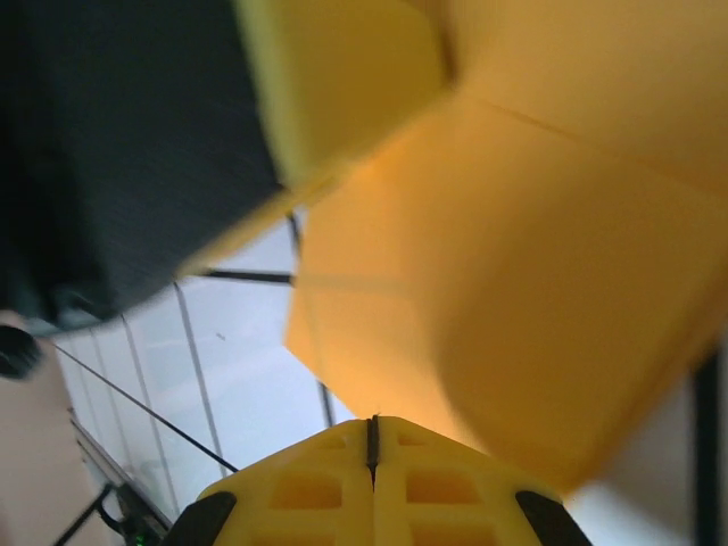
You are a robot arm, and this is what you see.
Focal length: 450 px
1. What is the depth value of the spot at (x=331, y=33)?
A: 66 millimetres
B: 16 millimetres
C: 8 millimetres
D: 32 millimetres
A
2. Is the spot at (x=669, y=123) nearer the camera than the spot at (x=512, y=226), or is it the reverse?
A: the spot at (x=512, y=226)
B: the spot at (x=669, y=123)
B
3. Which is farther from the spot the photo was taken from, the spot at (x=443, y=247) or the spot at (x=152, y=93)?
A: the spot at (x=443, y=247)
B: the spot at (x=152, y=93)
A
